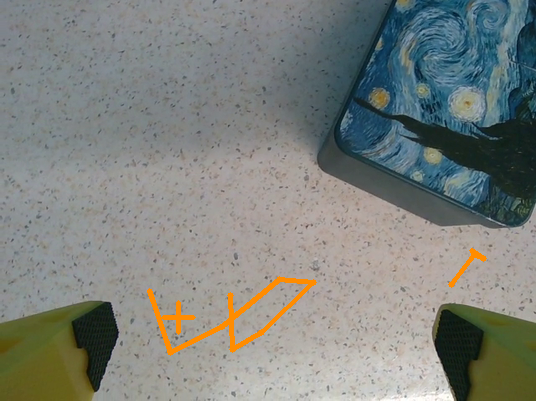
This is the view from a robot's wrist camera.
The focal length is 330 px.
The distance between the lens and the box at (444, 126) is twenty centimetres.
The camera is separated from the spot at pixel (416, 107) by twenty centimetres.
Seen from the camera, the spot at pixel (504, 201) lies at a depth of nineteen centimetres.
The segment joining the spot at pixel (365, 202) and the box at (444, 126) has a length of nine centimetres.
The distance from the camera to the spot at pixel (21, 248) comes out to twenty-six centimetres.
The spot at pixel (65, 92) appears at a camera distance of twenty-seven centimetres.
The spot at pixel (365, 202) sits twenty-seven centimetres from the camera.
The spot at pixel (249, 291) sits twenty-six centimetres from the camera.
